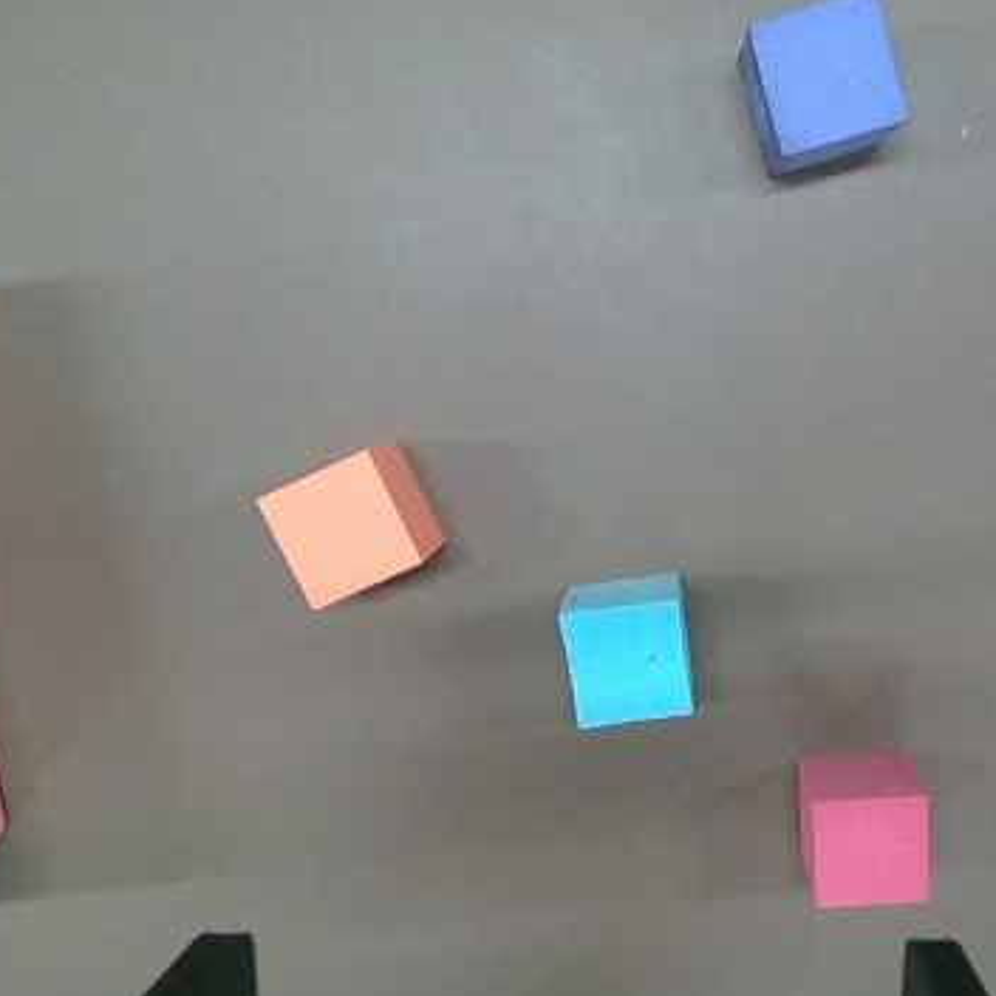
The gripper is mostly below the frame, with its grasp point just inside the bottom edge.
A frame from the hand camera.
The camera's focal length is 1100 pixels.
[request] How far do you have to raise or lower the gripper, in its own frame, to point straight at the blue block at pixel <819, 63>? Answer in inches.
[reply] Move 9.8 in up.
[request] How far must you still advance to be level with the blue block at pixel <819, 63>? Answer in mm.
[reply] 342 mm more.
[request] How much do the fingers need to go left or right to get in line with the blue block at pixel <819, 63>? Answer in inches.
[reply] Estimate: 3.3 in to the right.
